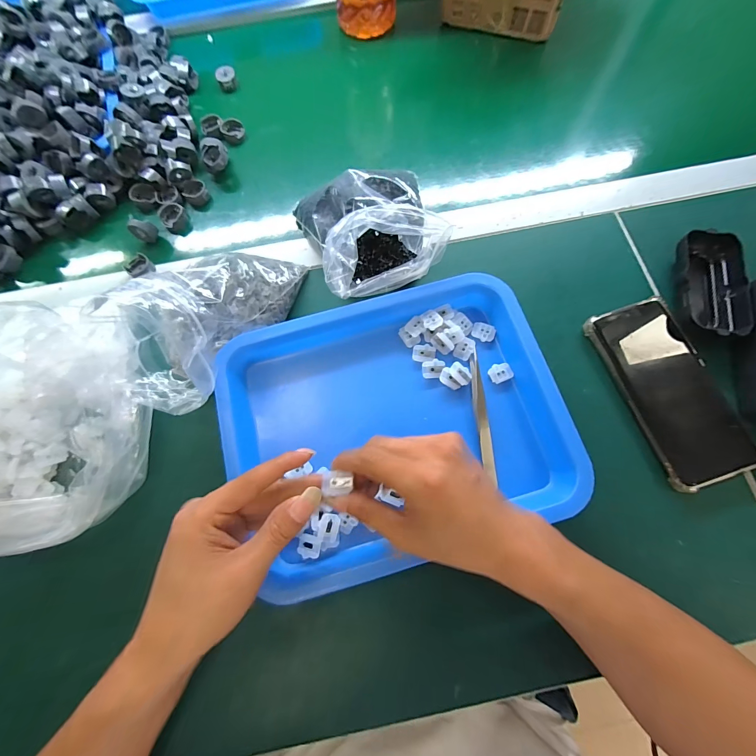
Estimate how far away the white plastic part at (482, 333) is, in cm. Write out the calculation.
Opposite edges: (471, 332), (496, 332)
Real size across the view ≈ 2.5 cm
Apparent size = 496 − 471 = 25 px
Focal length ≈ 340 px
Distance from the camera = focal length × real size / apparent size = 340 × 2.5 / 25 = 34.0 cm
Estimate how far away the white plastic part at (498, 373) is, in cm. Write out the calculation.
Opposite edges: (489, 378), (510, 367)
Real size across the view ≈ 2.3 cm
Apparent size = √((510 − 489)² + (378 − 367)²) = 24 px
Distance from the camera = focal length × real size / apparent size = 340 × 2.3 / 24 = 32.6 cm
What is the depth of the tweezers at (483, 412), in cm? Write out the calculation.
Opposite edges: (473, 351), (494, 484)
Real size across the view ≈ 12.0 cm
Apparent size = √((494 − 473)² + (484 − 351)²) = 135 px
Distance from the camera = focal length × real size / apparent size = 340 × 12.0 / 135 = 30.2 cm
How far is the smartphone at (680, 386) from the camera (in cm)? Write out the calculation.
Opposite edges: (641, 301), (755, 499)
Real size across the view ≈ 20.7 cm
Apparent size = √((755 − 641)² + (499 − 301)²) = 228 px
Distance from the camera = focal length × real size / apparent size = 340 × 20.7 / 228 = 30.9 cm
